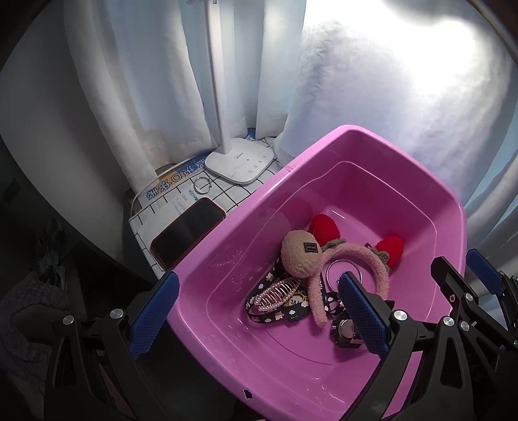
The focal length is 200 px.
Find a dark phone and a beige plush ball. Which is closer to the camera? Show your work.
Dark phone: pixel (187, 230), depth ≈ 37.7 cm
Beige plush ball: pixel (301, 253), depth ≈ 28.5 cm
Compare the depths: 28.5 < 37.7
Closer: beige plush ball
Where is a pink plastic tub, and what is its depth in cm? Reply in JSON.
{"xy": [353, 177], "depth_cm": 32.9}
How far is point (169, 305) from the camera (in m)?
0.093
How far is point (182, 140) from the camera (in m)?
0.428
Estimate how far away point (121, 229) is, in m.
0.507
